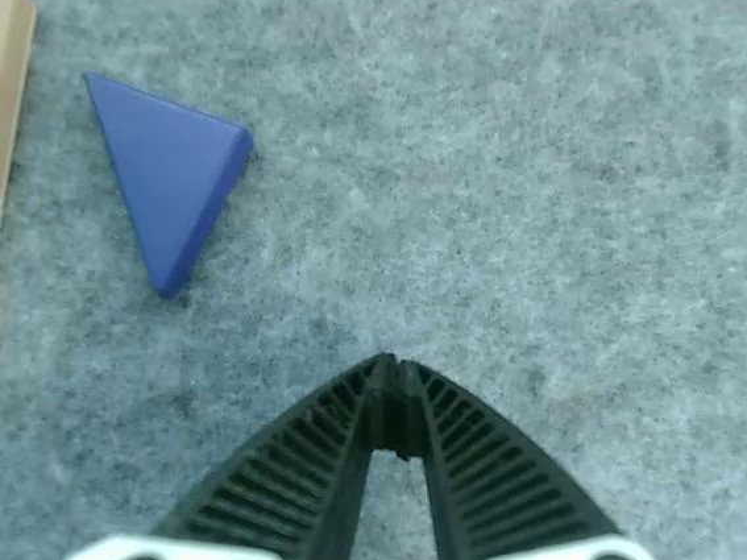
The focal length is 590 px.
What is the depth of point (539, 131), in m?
0.158
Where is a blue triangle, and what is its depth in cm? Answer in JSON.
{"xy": [177, 157], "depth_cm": 14.9}
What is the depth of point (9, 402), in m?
0.145
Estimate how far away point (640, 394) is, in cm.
14.1
